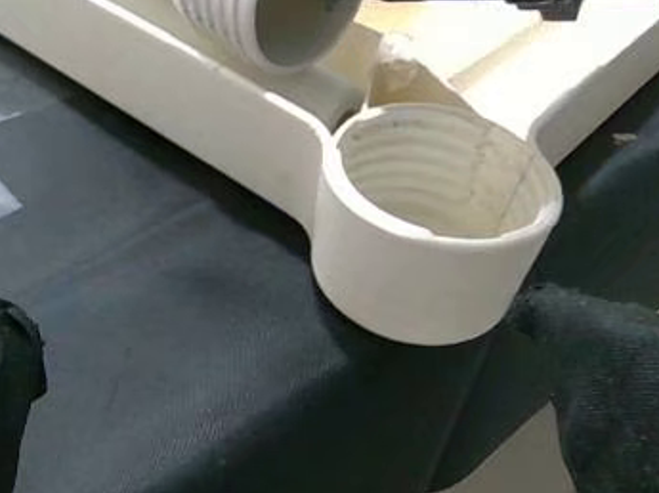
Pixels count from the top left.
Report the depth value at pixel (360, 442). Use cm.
approx. 25 cm
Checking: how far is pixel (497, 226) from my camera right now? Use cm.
approx. 24 cm
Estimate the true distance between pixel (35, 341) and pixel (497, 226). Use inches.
approx. 7 in
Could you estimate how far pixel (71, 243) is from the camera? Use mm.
approx. 246 mm
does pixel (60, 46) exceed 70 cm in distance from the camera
no
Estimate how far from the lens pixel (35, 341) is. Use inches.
approx. 4 in
